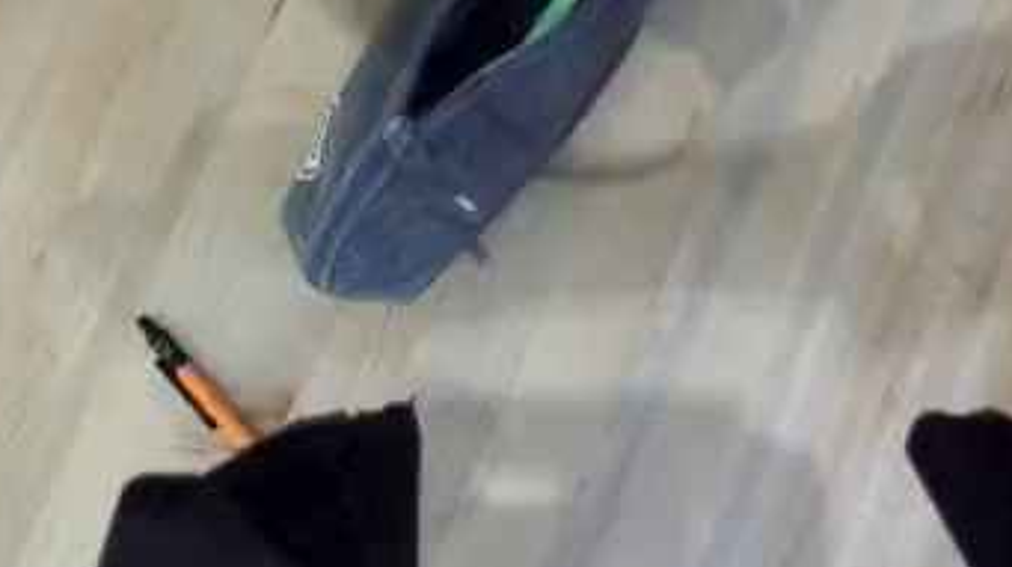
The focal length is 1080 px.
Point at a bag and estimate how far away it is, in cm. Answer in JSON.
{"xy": [419, 161], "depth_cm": 43.5}
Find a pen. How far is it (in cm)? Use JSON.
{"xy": [176, 366], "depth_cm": 50.8}
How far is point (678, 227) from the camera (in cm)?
50.7
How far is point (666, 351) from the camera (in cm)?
50.0
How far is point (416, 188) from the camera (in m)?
0.45
